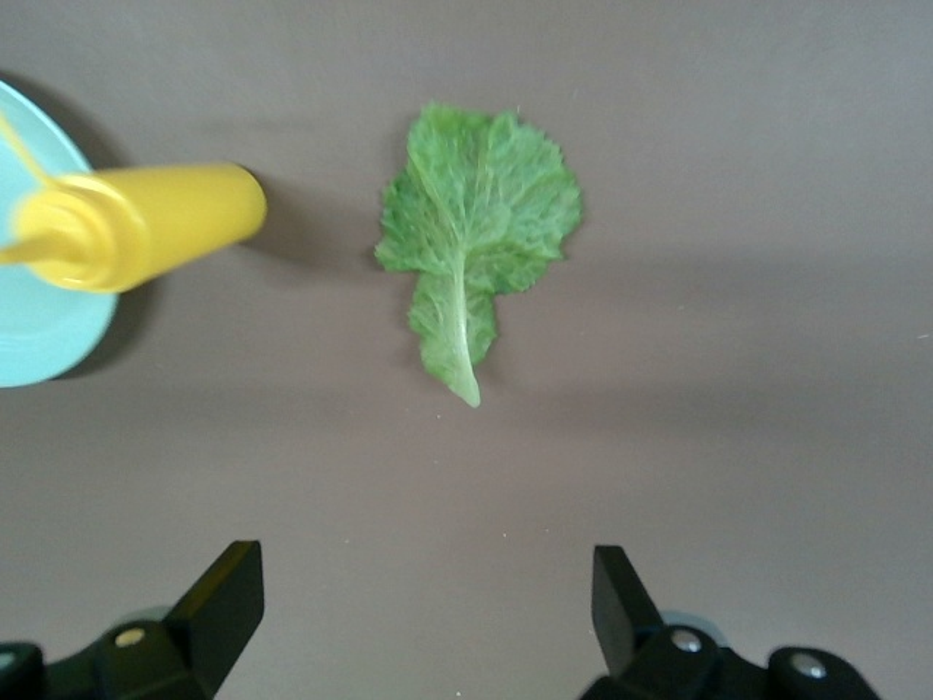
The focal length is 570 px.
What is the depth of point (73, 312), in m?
0.365
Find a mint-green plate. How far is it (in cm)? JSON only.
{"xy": [50, 324], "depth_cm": 37.0}
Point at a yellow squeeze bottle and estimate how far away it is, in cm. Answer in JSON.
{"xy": [105, 229], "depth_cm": 20.8}
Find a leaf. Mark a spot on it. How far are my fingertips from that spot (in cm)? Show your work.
Where the fingertips would meet: pixel (433, 558), depth ~ 16.4 cm
Leaf: pixel (484, 204), depth ~ 33.1 cm
Forward = object depth - fingertip depth = 33.1 - 16.4 = 16.7 cm
Right of the fingertips ~ 1.9 cm
Down from the fingertips ~ -14.6 cm
Distance = sqrt(forward**2 + right**2 + down**2) = sqrt(16.7**2 + 1.9**2 + (-14.6)**2) = 22.3 cm
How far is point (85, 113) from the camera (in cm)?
33.3
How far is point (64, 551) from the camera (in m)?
0.441
